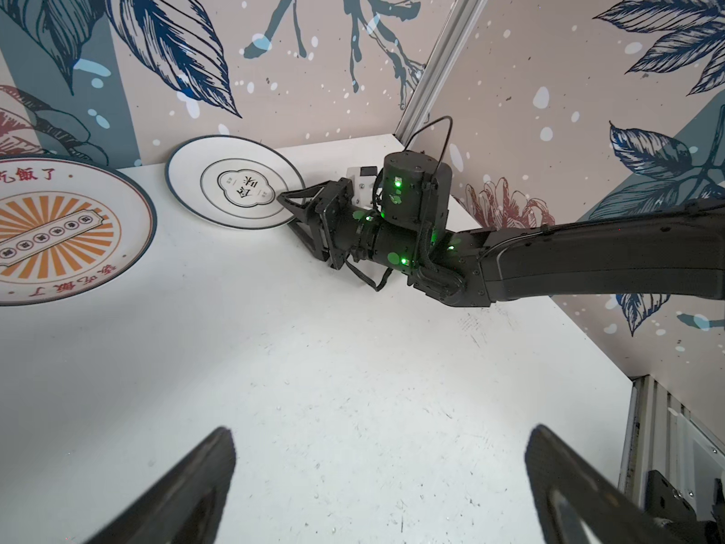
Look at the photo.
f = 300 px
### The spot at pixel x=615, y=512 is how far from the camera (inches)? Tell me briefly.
Depth: 2.4 in.

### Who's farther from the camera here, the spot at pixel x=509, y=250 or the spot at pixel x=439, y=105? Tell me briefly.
That would be the spot at pixel x=439, y=105.

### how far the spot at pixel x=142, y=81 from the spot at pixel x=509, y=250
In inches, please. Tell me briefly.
Best guess: 17.5 in.

